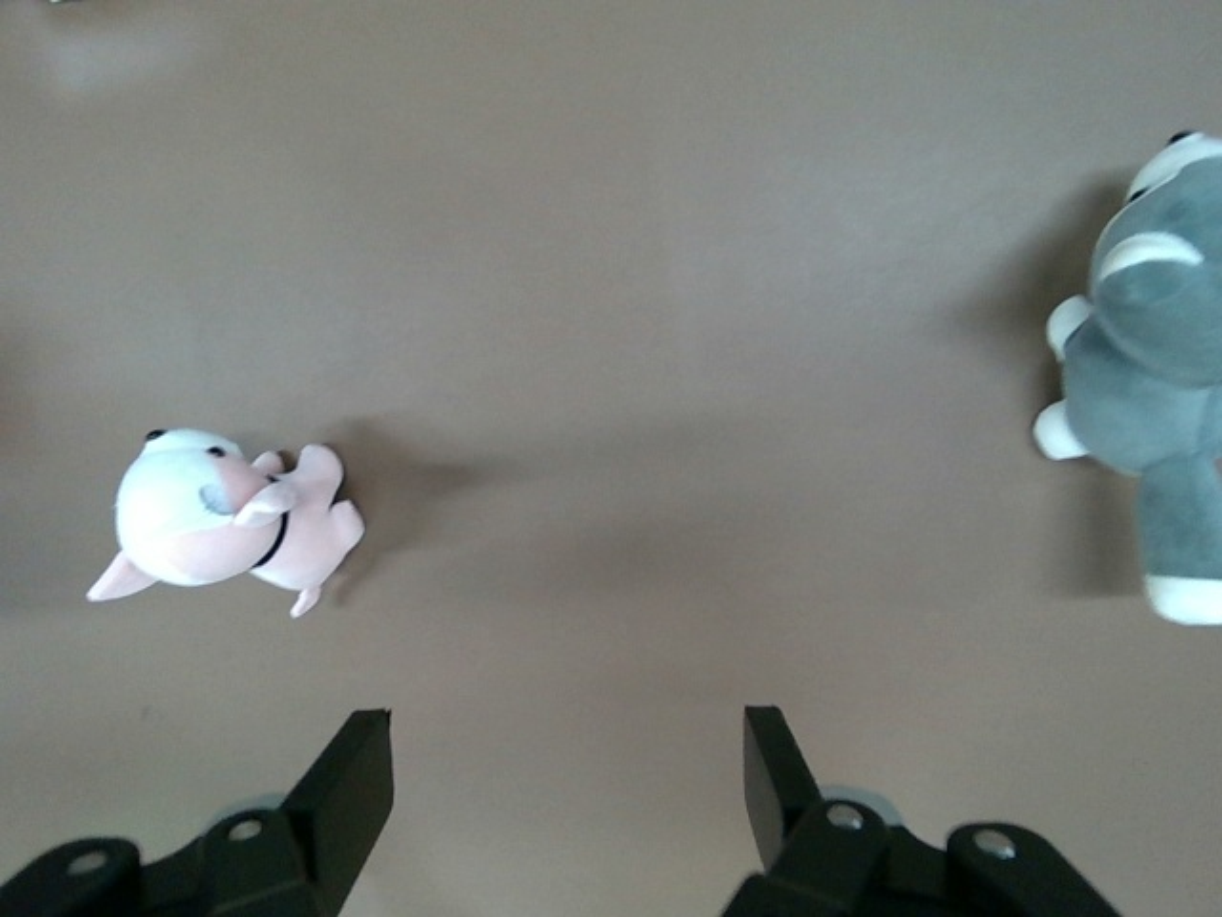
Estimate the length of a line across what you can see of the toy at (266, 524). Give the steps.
Real span ~ 18.5 cm
Endpoints: (117, 513), (361, 532)
Span in the image = sqrt((361 - 117)**2 + (532 - 513)**2) = 245 px
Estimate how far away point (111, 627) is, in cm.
73.5
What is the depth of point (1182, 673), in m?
0.532
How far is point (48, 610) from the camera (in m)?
0.748
